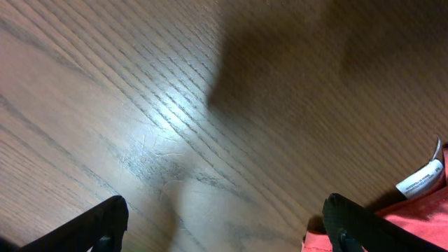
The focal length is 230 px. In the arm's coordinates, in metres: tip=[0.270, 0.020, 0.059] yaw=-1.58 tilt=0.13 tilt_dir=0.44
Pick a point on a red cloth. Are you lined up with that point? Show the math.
Red cloth: pixel (418, 214)
Going straight down, the gripper lands at: (230, 141)
Offset right in the picture ≈ 0.126 m
Offset up in the picture ≈ -0.039 m
Picture right, in the arm's axes = (cos(yaw), sin(yaw)) = (cos(-1.58), sin(-1.58)) = (-0.009, -1.000)
Picture up, in the arm's axes = (-sin(yaw), cos(yaw)) = (1.000, -0.009)
Move = offset right × picture right + offset up × picture up = 0.126 × (-0.009, -1.000) + (-0.039) × (1.000, -0.009) = (-0.040, -0.126) m
Goal = tip + move = (0.270, 0.020) + (-0.040, -0.126) = (0.230, -0.106) m
Distance to move = √((-0.040)² + (-0.126)²) = 0.132 m
Lined up (within 0.02 m)? 0.132 ≥ 0.02, so no
